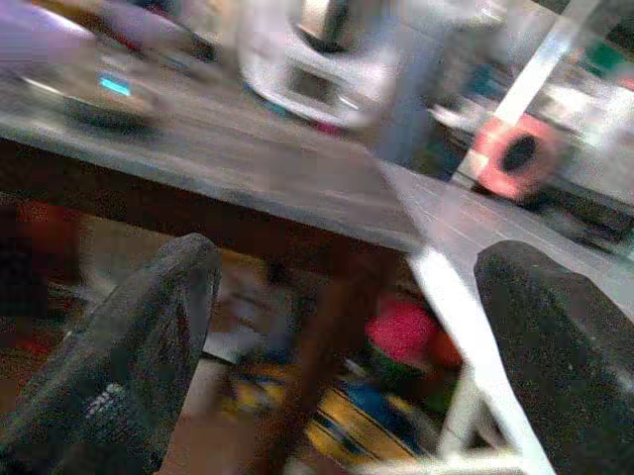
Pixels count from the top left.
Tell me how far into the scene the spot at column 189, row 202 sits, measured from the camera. Around 0.419 meters.
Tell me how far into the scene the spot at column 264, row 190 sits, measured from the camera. Around 0.415 meters.
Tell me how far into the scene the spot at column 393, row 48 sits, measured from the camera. Around 0.804 meters.
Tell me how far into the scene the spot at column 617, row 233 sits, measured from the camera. Around 0.773 meters.
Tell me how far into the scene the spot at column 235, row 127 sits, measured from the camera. Around 0.569 meters.
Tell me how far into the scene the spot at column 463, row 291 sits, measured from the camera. Around 0.377 meters.
